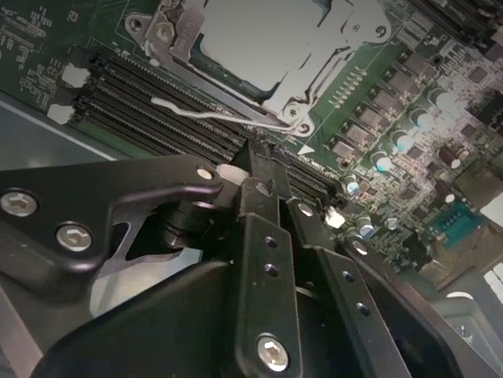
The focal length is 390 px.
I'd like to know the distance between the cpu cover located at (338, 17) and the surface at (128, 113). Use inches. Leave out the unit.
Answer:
4.2
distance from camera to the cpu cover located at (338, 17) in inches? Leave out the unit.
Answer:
6.5
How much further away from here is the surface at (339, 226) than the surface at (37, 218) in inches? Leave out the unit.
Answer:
6.6
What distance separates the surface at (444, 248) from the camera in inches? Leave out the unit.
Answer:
9.2
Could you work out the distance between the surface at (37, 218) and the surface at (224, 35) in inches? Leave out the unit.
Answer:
4.9
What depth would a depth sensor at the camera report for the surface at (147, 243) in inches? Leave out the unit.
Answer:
4.1
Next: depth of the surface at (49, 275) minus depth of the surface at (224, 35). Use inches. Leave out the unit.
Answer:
-4.0
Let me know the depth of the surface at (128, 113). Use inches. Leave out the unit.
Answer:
7.5
